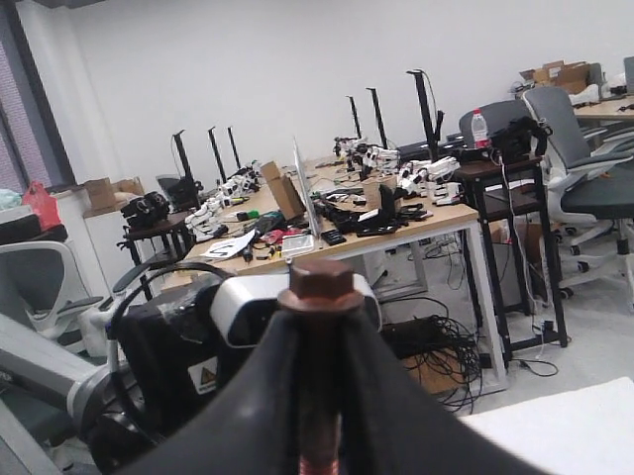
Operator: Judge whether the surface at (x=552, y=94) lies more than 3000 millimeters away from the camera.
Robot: no
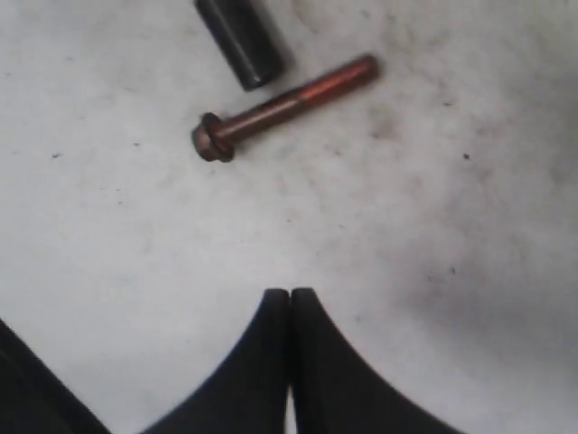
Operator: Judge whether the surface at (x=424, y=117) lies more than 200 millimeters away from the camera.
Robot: no
